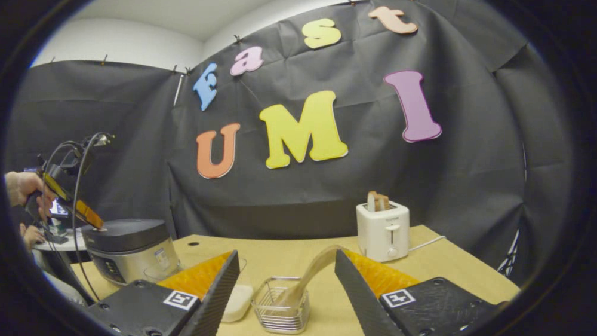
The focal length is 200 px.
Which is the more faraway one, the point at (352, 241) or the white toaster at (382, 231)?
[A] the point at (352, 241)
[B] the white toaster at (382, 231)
A
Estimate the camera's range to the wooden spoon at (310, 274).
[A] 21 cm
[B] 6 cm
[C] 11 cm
A
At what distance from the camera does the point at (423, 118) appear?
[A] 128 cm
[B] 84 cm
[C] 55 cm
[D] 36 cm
C
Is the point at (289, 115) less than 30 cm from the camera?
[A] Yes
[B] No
B
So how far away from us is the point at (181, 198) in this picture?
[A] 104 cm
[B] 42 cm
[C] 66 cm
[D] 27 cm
A
